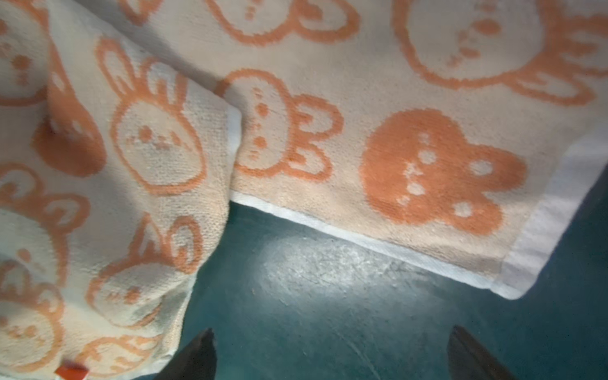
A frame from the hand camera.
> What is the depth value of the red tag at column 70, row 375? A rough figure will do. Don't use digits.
Seventeen centimetres
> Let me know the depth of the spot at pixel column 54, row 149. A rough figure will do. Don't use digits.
Sixteen centimetres
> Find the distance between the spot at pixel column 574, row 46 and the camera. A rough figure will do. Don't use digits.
Nine centimetres
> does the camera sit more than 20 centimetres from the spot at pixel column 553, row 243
No
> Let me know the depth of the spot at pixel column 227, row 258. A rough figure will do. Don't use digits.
Seventeen centimetres
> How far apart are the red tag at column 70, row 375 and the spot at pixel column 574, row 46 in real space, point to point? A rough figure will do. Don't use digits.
Twenty-eight centimetres
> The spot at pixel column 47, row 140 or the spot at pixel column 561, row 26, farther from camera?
The spot at pixel column 47, row 140
